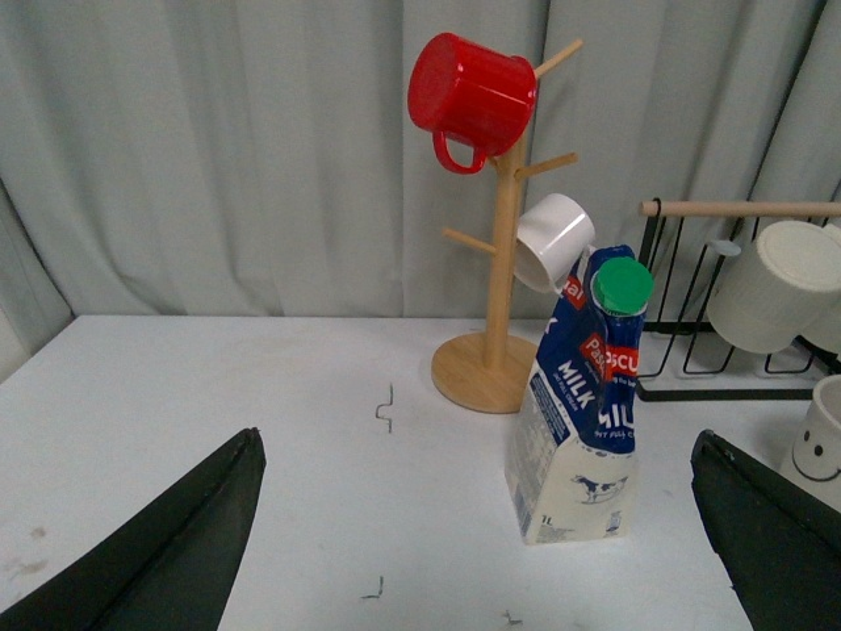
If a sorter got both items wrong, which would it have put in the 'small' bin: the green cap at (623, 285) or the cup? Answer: The cup.
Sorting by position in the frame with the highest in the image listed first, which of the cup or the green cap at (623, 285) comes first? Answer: The cup.
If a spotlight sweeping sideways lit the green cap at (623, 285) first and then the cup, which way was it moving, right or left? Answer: Left.
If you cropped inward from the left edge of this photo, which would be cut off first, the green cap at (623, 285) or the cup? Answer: The cup.
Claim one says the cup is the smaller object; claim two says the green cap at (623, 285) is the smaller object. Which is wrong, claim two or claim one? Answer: Claim one.
